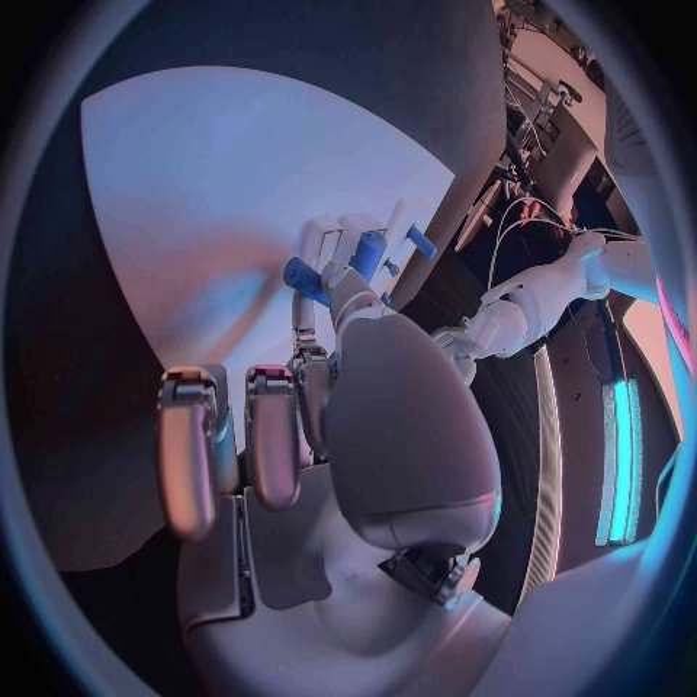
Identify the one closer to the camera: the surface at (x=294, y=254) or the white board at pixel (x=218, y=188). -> Pretty sure it's the white board at pixel (x=218, y=188).
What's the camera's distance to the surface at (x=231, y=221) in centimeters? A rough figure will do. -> Close to 8 cm.
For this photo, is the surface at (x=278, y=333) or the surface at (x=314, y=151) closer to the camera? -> The surface at (x=314, y=151) is closer.
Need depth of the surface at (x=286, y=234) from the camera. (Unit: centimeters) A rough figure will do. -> It's about 11 cm away.
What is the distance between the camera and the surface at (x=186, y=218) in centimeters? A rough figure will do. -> Looks like 6 cm.
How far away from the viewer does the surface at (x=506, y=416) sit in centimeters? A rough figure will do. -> Around 127 cm.
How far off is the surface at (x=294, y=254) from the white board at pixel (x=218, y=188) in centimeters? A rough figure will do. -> Roughly 7 cm.
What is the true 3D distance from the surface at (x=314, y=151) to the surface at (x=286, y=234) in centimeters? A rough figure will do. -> I get 4 cm.
